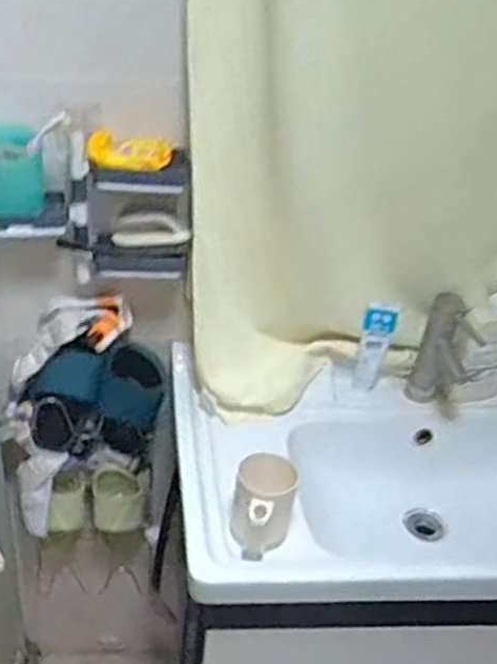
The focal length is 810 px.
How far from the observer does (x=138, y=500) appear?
1.365m

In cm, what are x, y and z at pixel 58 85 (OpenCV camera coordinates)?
(-25.7, -32.6, 111.6)

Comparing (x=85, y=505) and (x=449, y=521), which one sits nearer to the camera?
(x=449, y=521)

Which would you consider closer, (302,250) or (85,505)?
(302,250)

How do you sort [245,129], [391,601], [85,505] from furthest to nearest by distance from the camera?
[85,505] > [245,129] > [391,601]

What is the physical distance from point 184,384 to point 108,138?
1.249 ft

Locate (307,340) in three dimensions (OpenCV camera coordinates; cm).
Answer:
(9.1, 1.7, 129.5)

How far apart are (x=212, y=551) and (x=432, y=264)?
61.7cm

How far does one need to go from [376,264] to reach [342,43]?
0.377 meters

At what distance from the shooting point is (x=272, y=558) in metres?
1.026

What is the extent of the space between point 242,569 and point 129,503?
0.431 metres

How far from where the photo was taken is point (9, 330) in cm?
127.6

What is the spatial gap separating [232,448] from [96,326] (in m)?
0.279

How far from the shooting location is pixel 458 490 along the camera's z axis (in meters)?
1.258

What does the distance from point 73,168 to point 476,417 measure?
0.696 metres

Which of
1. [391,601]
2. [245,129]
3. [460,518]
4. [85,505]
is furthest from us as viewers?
[85,505]

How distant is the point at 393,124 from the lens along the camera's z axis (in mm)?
1310

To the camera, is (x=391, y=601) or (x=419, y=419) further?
(x=419, y=419)

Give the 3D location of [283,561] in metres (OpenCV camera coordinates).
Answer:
(0.045, 0.296, 1.022)

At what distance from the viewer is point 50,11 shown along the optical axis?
3.556 ft

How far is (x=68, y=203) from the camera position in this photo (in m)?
1.137

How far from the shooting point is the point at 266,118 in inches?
43.47

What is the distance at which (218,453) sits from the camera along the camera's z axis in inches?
46.99
